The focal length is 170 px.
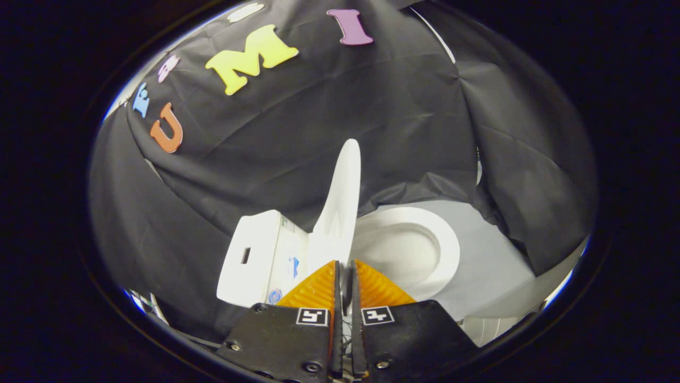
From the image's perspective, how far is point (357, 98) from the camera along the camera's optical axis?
695 mm

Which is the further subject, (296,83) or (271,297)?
(296,83)

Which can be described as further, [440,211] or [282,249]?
[440,211]

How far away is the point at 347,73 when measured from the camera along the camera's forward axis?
58.5 cm

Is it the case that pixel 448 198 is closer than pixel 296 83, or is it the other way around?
pixel 296 83

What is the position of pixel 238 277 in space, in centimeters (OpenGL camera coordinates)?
(-28.9, -26.0, -34.0)

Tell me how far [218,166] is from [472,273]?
60.57 inches

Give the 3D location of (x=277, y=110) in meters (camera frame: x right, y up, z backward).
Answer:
(-0.328, 0.459, -0.688)

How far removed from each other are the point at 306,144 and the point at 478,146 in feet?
3.031

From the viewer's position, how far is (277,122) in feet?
2.419

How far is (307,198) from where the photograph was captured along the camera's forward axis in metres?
1.143

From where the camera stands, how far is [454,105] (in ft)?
1.915

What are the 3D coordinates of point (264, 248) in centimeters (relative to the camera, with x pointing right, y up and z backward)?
(-22.1, -17.2, -40.9)

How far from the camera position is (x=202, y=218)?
932 mm

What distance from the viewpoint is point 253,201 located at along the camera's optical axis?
111.8 centimetres

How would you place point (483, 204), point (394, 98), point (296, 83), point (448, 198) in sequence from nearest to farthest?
1. point (296, 83)
2. point (394, 98)
3. point (483, 204)
4. point (448, 198)

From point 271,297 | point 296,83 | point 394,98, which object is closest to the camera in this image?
point 271,297

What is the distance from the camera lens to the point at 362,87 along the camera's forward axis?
0.648m

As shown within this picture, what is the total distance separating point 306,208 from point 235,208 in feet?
1.898

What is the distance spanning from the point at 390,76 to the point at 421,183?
0.809 m

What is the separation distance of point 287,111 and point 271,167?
1.280ft

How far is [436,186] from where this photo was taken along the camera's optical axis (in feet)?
3.394

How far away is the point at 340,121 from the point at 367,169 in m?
0.389
